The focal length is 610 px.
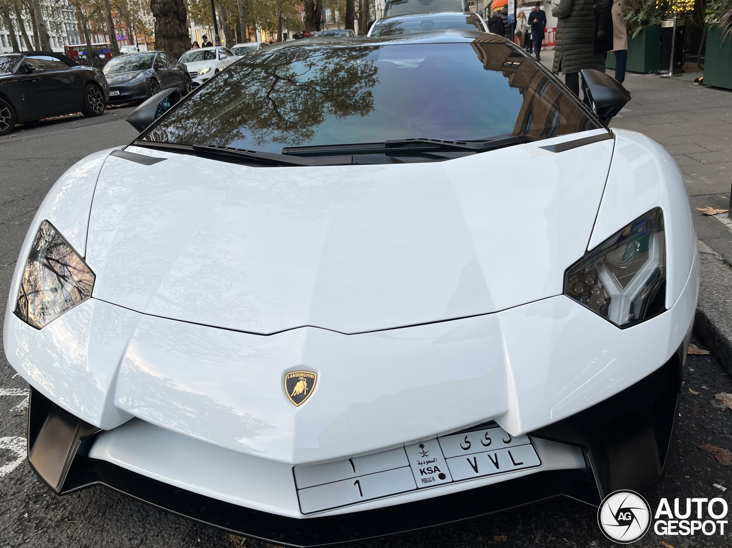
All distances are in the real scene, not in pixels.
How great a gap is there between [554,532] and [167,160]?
1706 mm

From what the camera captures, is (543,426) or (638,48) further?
(638,48)

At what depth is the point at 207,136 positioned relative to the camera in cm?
230

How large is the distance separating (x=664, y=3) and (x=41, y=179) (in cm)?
1030

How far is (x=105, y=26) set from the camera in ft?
253

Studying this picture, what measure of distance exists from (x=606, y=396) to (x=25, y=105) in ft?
39.0

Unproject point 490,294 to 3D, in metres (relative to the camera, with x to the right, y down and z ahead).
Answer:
(0.30, 0.05, 1.46)

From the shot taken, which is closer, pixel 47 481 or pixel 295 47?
pixel 47 481

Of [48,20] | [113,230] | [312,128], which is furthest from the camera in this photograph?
[48,20]

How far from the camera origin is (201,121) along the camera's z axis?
2416 mm

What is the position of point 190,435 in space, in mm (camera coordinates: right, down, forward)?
(-390, 359, 1346)

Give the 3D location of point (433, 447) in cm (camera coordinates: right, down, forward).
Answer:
(16, 40, 139)

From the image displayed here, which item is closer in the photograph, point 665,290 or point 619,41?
point 665,290

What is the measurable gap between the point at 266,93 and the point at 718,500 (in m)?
2.13

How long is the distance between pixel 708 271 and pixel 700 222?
0.82 metres

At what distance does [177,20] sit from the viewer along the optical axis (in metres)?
21.0

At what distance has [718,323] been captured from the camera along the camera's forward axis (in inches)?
95.9

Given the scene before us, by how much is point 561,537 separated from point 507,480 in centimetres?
34

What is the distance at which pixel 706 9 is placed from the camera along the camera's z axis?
28.1 ft

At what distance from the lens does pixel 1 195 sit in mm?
5723

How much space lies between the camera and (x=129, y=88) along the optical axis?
14.4 metres

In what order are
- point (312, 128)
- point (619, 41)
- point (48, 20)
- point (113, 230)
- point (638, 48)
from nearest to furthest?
1. point (113, 230)
2. point (312, 128)
3. point (619, 41)
4. point (638, 48)
5. point (48, 20)

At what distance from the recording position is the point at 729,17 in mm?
6363
